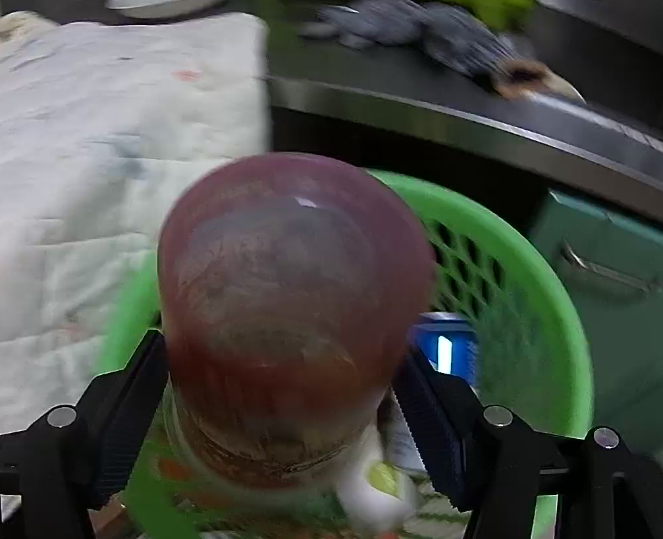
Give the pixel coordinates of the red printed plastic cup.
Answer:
(290, 313)

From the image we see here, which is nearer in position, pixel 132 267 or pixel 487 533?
pixel 487 533

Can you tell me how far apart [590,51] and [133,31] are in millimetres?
586

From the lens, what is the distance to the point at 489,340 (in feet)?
0.919

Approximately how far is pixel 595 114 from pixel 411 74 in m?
0.180

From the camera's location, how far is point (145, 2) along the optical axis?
432 mm

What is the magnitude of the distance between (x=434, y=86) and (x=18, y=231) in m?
0.326

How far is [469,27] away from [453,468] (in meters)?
0.351

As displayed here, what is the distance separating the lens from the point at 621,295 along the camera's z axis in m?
0.346

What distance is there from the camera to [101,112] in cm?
25.6

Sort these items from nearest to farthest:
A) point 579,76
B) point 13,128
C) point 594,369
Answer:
point 13,128
point 579,76
point 594,369

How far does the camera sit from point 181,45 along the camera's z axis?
1.041 feet

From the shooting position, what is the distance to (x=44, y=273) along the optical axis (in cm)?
21.3

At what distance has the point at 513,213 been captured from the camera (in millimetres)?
352

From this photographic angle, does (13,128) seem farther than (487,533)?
Yes

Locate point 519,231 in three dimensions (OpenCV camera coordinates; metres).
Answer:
(0.181, -0.032, 0.358)

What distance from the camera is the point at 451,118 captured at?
28.4 cm

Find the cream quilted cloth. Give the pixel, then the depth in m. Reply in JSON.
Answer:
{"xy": [27, 155], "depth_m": 0.228}

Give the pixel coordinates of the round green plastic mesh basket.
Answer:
(528,313)

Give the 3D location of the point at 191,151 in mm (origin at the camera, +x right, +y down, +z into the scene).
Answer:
(-113, -95, 305)
